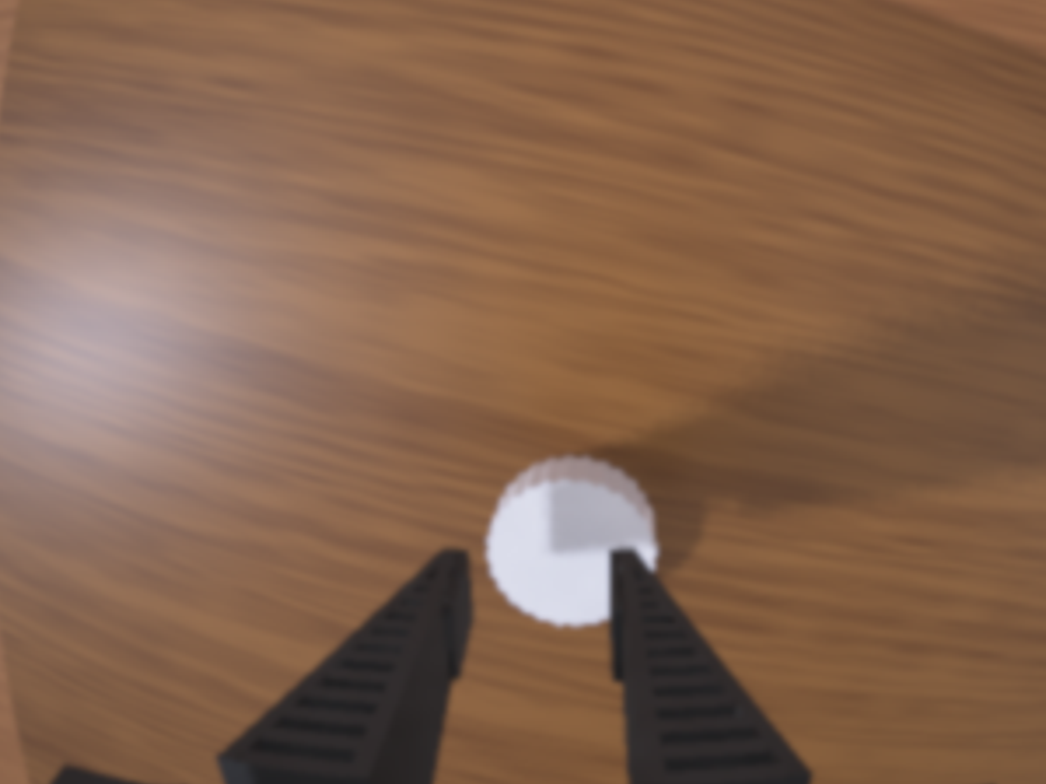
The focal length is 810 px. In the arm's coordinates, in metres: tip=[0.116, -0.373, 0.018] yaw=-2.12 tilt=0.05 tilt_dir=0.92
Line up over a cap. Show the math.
Cap: pixel (568, 537)
Going straight down, the gripper lands at: (548, 539)
Gap right in the picture ≈ 0.005 m
Gap up in the picture ≈ 0.001 m
Picture right, in the arm's axes = (cos(yaw), sin(yaw)) = (cos(-2.12), sin(-2.12)) = (-0.522, -0.853)
Picture up, in the arm's axes = (-sin(yaw), cos(yaw)) = (0.853, -0.522)
Move = gap right × picture right + gap up × picture up = 0.005 × (-0.522, -0.853) + 0.001 × (0.853, -0.522) = (-0.002, -0.005) m
Goal = tip + move = (0.116, -0.373) + (-0.002, -0.005) = (0.114, -0.378) m
Length of the move = √((-0.002)² + (-0.005)²) = 0.005 m
Lined up already (within 0.02 m)? 0.005 < 0.02, so yes
